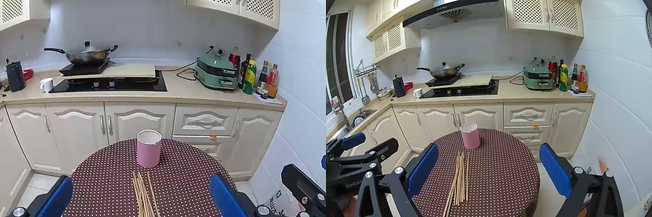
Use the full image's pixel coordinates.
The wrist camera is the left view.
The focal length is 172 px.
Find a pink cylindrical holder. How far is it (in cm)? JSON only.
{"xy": [149, 148], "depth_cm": 54.7}
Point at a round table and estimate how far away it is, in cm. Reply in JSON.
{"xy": [190, 206], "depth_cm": 45.4}
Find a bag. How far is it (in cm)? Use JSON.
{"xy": [276, 200], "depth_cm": 72.4}
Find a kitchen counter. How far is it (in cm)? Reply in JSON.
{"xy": [185, 96], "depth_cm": 92.1}
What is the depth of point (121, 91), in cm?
96.3
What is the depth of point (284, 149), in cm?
87.9
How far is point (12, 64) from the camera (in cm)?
98.9
